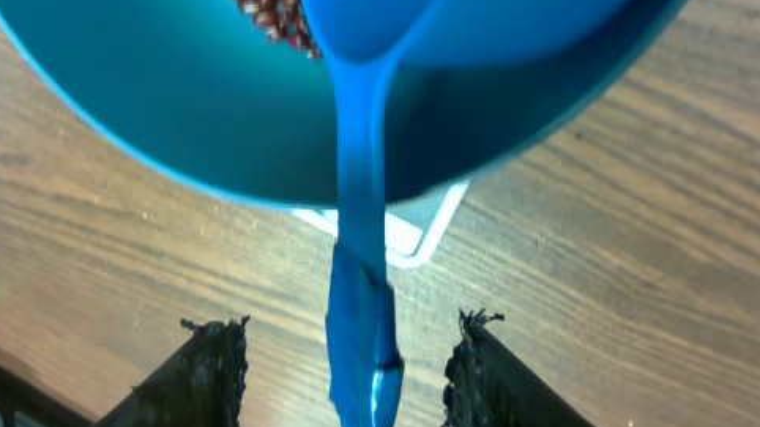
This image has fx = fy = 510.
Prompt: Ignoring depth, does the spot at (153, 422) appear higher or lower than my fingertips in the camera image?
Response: lower

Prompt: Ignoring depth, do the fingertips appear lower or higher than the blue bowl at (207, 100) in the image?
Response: lower

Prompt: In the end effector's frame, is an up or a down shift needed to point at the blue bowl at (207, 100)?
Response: up

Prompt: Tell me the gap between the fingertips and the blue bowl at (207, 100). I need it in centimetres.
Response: 8.8

